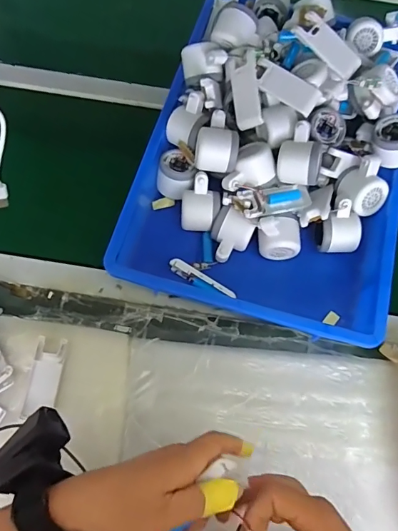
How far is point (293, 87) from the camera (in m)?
0.587
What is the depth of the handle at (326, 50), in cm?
59.0
